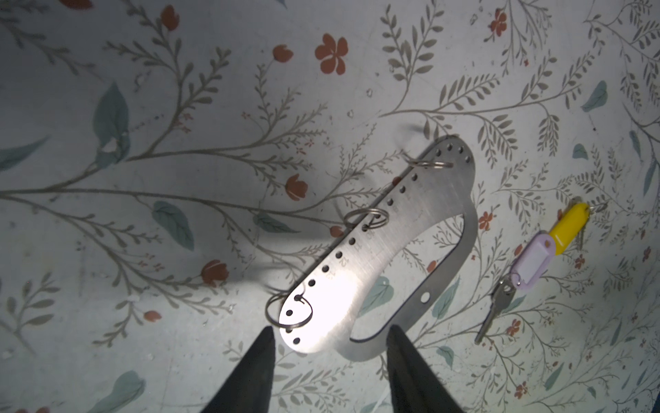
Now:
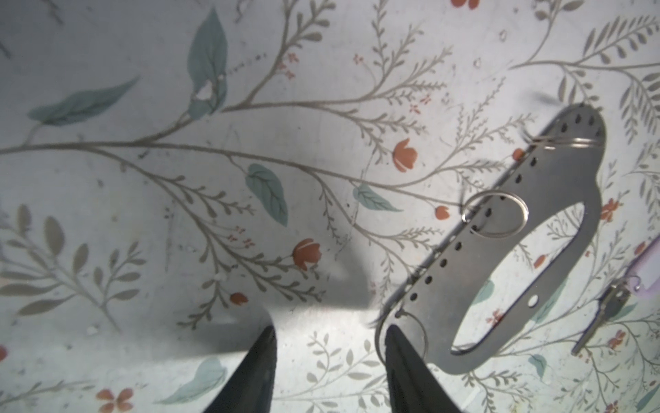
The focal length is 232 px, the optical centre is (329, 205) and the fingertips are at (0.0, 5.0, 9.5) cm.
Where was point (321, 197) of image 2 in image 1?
[223, 225]
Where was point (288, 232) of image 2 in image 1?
[195, 256]
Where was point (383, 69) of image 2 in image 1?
[269, 122]
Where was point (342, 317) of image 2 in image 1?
[254, 326]
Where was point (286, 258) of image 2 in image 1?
[195, 278]
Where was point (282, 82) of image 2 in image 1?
[179, 136]
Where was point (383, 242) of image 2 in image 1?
[286, 259]
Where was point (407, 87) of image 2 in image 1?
[292, 134]
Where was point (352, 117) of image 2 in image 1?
[245, 159]
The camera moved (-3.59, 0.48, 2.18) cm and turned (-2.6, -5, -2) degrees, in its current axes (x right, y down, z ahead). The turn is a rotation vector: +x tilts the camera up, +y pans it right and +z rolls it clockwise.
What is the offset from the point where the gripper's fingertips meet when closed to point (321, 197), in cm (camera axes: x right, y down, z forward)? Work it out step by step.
Match in image 1: (223, 225)
Lens distortion: small
With the camera's turn undone = (223, 225) rotated by (2.6, 5, 2) degrees = (246, 211)
Disparity in x = 246 - 321 = -75 px
Pixels from centre = 246 - 329 = -83 px
Depth = (focal length * move right - pixels from centre * move ahead) / disparity = (232 * (-3.59) - (-83) * 2.18) / (-75) = (-832.88 - (-180.94)) / (-75) = -651.94 / (-75) = 8.7 cm
Right of the camera = (x - centre x) * depth / focal length = (321 - 329) * 8.7 / 232 = -0.3 cm
Down from the camera = (y - centre y) * depth / focal length = (197 - 205) * 8.7 / 232 = -0.3 cm
From the fingertips = (right, down, depth) - fingertips = (-0.3, -0.3, 8.7) - (0.0, 5.0, 9.5) = (-0.3, -5.3, -0.8) cm
Between the fingers? no
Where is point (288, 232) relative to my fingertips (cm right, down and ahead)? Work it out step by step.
Match in image 1: (195, 256)
Lens distortion: small
With the camera's turn undone = (195, 256) rotated by (2.6, 5, 2) degrees = (220, 239)
Disparity in x = 220 - 288 = -68 px
Pixels from centre = 220 - 329 = -109 px
Depth = (focal length * move right - pixels from centre * move ahead) / disparity = (232 * (-3.59) - (-109) * 2.18) / (-68) = (-832.88 - (-237.62)) / (-68) = -595.26 / (-68) = 8.8 cm
Right of the camera = (x - centre x) * depth / focal length = (288 - 329) * 8.8 / 232 = -1.6 cm
Down from the camera = (y - centre y) * depth / focal length = (232 - 205) * 8.8 / 232 = 1.0 cm
From the fingertips = (right, down, depth) - fingertips = (-1.6, 1.0, 8.8) - (0.0, 5.0, 9.5) = (-1.6, -4.0, -0.7) cm
Between the fingers? no
